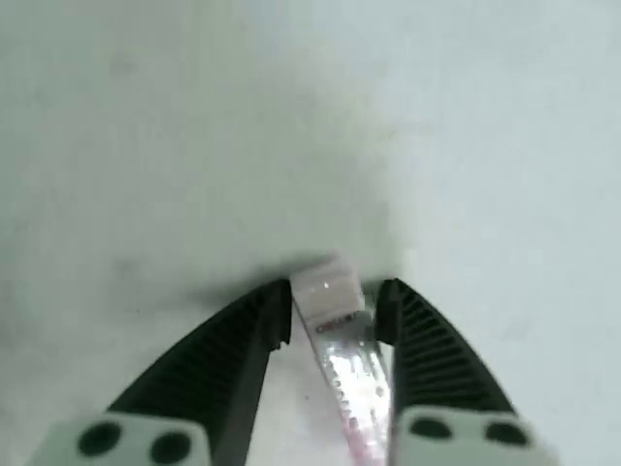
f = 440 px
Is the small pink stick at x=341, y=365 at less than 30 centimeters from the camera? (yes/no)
Yes
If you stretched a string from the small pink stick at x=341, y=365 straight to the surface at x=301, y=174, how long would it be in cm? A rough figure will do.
Approx. 5 centimeters
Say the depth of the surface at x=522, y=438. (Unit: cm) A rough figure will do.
Approx. 8 centimeters
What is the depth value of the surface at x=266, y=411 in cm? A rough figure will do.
Approx. 13 centimeters
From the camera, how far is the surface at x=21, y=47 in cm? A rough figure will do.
Approx. 10 centimeters
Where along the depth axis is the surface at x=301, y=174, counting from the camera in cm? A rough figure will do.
Approx. 11 centimeters
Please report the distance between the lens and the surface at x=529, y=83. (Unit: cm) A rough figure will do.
Approx. 11 centimeters
